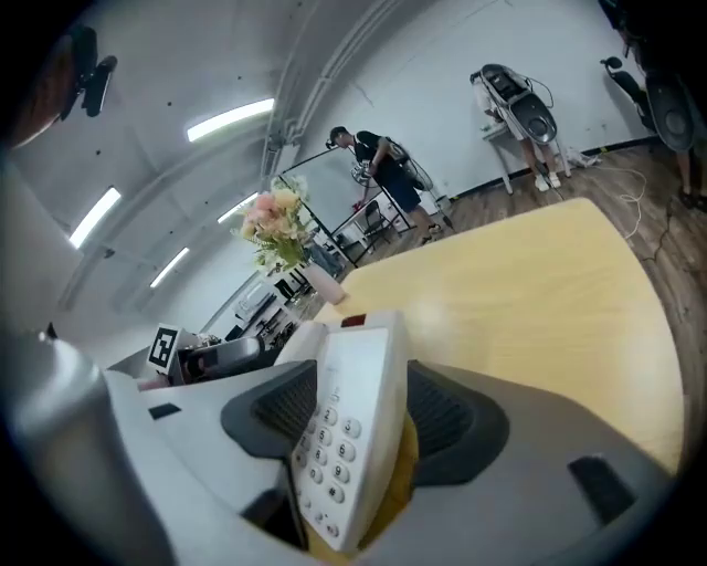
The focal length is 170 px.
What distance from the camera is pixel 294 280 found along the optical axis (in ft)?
18.05

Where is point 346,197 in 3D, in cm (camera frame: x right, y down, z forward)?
(-13.1, -109.1, 202.8)

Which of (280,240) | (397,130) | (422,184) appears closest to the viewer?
(280,240)

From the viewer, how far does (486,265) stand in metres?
0.21

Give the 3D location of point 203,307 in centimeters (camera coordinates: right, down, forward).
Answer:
(-484.3, 83.3, 419.5)

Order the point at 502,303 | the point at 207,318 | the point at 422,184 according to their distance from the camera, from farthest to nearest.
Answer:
the point at 207,318 > the point at 422,184 > the point at 502,303

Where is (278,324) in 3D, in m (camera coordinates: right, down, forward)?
(-1.037, 0.573, 2.086)

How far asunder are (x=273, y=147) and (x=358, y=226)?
2.72 metres

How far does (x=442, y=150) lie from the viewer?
2038 millimetres

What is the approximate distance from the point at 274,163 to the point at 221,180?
1.39 m

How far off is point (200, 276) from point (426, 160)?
6.61m

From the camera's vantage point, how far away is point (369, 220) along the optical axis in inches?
123.94

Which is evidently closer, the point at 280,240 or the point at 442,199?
the point at 280,240

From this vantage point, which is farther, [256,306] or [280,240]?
[256,306]

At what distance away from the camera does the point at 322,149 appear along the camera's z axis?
3261 mm

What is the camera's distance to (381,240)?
3464 millimetres

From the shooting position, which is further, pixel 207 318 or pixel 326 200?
pixel 207 318

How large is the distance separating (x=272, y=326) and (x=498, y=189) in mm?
3595

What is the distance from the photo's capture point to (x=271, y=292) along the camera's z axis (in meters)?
2.04

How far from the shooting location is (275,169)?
3639 mm

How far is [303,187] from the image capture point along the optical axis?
0.32 m

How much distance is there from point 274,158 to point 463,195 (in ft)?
13.36

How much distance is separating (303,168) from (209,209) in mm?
3695
